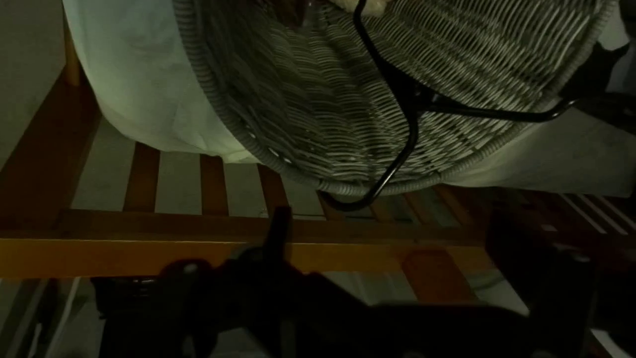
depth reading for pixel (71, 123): 0.557 m
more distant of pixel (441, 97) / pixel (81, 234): pixel (81, 234)
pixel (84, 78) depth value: 0.636 m
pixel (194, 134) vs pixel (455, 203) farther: pixel (455, 203)
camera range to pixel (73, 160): 0.499 m
